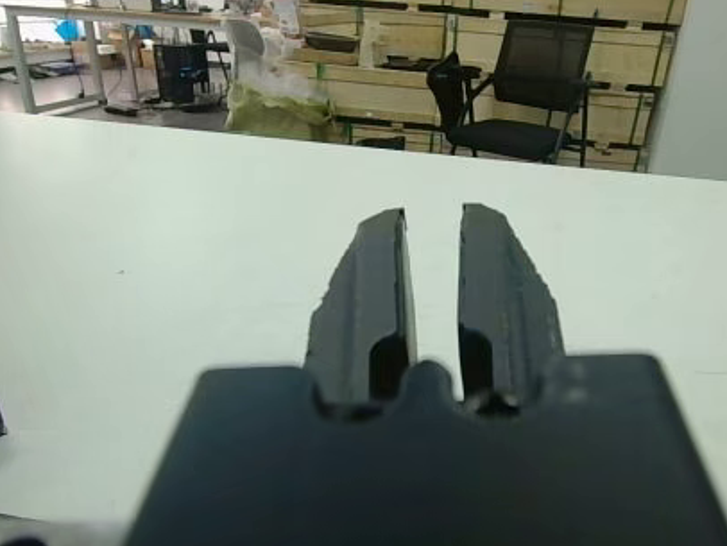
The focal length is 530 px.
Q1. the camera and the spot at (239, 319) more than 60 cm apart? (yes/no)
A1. No

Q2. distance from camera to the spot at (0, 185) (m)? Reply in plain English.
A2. The depth of the spot at (0, 185) is 0.511 m.

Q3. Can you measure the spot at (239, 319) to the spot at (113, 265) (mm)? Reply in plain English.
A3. Taking depth into account, the spot at (239, 319) and the spot at (113, 265) are 113 mm apart.

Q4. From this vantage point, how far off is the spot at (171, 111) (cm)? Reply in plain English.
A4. The spot at (171, 111) is at a depth of 434.2 cm.

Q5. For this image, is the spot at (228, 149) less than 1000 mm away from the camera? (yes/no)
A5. Yes

